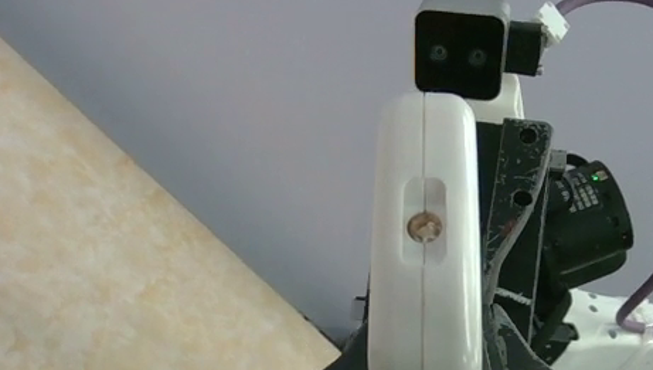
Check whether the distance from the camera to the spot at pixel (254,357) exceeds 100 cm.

No.

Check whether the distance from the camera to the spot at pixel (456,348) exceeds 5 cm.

Yes.

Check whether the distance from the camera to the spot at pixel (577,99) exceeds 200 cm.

No.

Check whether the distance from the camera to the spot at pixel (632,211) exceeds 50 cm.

Yes.

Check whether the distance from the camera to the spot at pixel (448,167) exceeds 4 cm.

Yes.

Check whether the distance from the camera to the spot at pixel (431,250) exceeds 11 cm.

No.

